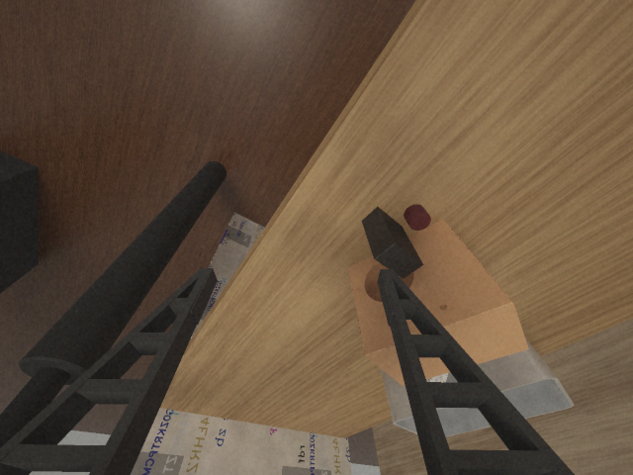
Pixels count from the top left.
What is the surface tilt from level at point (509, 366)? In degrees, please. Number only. 90
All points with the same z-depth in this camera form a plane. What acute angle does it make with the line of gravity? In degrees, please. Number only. 53
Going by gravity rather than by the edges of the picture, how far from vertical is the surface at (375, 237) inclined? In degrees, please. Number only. 0
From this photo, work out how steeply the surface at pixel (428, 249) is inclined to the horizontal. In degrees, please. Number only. 90
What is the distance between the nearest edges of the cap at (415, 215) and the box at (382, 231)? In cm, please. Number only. 0.7
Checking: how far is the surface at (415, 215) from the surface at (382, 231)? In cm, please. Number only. 4.0
